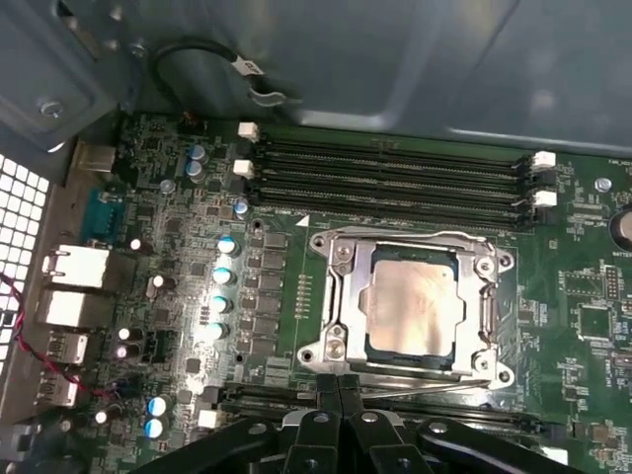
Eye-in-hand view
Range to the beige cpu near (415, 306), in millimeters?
The beige cpu near (415, 306) lies at roughly 184 mm from the camera.
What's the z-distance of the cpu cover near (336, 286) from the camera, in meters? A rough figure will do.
The camera sees the cpu cover near (336, 286) at a depth of 0.19 m.
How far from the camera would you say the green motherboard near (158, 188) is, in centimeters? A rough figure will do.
In this image, the depth of the green motherboard near (158, 188) is roughly 20 cm.
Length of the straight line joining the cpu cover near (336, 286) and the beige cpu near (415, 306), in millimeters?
The distance separating the cpu cover near (336, 286) and the beige cpu near (415, 306) is roughly 38 mm.
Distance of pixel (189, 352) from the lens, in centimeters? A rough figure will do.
Seen from the camera, pixel (189, 352) lies at a depth of 19 cm.
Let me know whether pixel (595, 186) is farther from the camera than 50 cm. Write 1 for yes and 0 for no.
0
